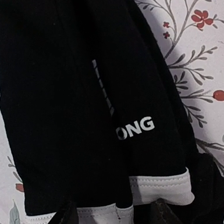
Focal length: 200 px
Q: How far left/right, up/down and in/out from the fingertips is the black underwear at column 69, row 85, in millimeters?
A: Left 20 millimetres, up 58 millimetres, forward 22 millimetres.
